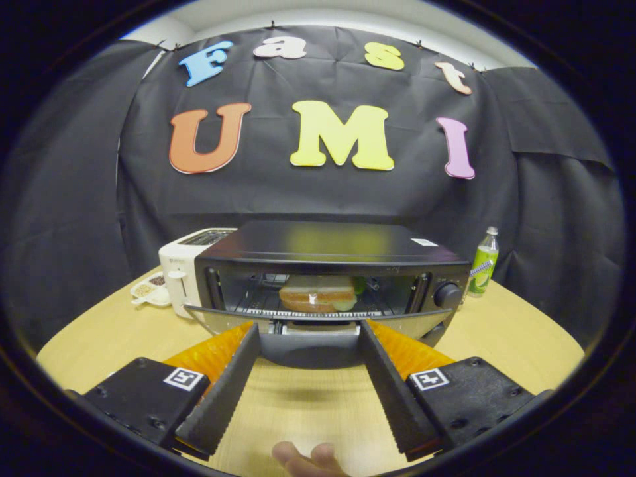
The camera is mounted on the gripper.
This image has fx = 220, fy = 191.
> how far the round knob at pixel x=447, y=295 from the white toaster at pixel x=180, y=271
About 37.9cm.
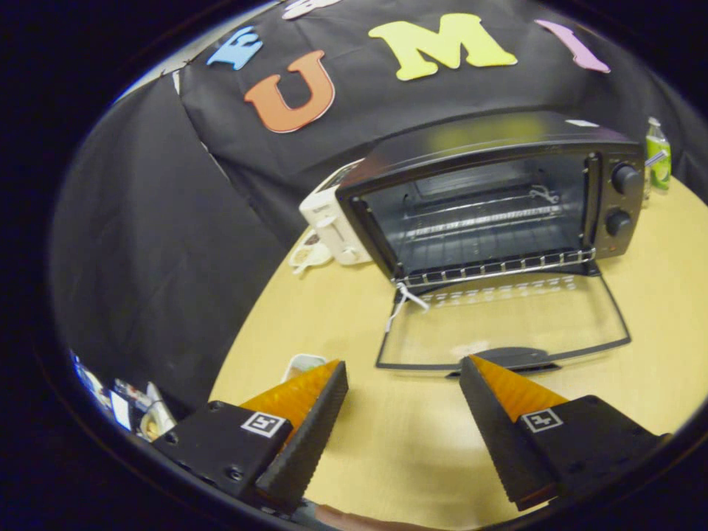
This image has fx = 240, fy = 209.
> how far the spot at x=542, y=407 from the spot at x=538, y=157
About 20.5cm.
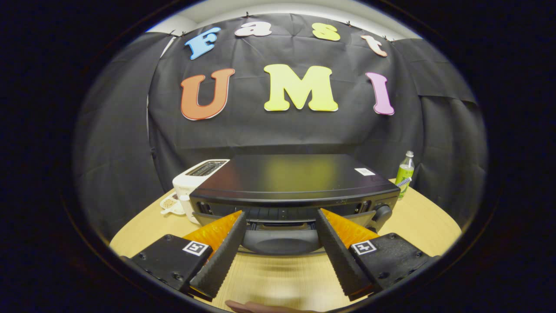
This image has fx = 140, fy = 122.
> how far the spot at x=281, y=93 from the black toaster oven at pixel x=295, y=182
About 53.3cm.
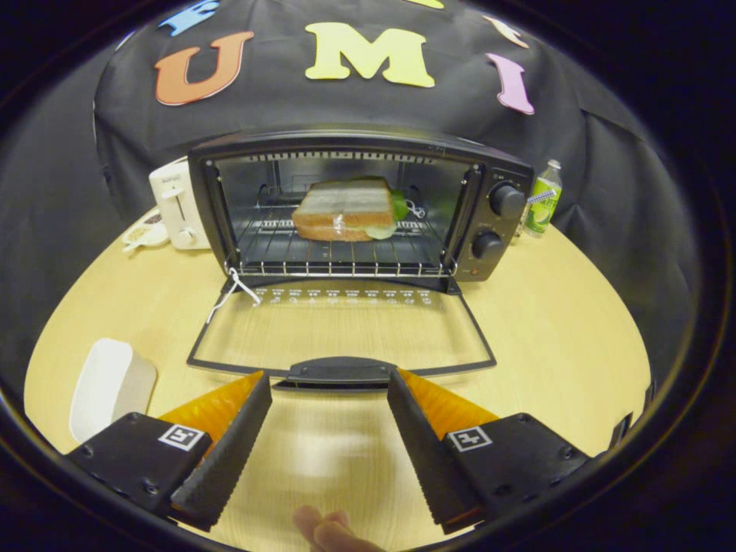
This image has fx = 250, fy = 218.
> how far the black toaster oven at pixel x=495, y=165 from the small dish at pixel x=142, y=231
About 57.1cm.
